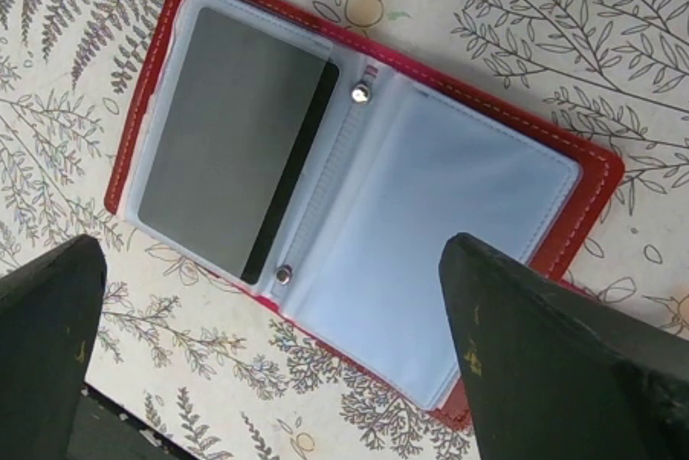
* **jaw tips to the red cover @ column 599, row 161 forward along the tool axis:** 3.8 cm.
* **gripper lateral delta to the red cover:** Right: 9.2 cm.
